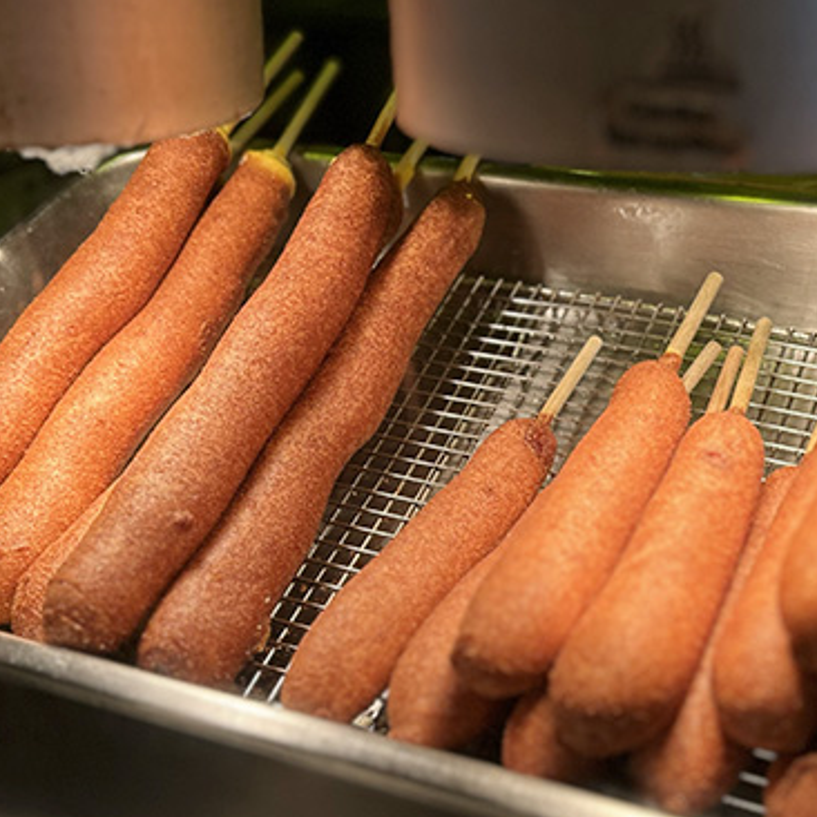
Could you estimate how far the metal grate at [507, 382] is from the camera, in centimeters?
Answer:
65.5 centimetres
